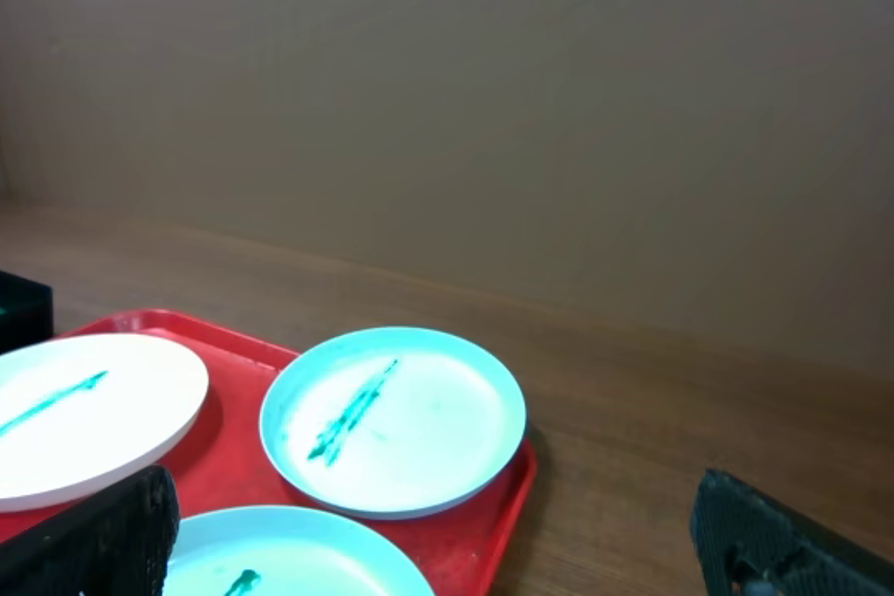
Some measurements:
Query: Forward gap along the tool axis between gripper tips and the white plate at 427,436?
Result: 23.5cm.
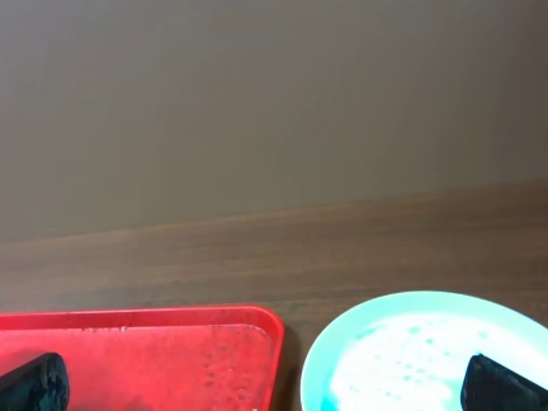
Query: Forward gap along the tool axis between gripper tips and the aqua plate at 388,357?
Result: 17.2cm.
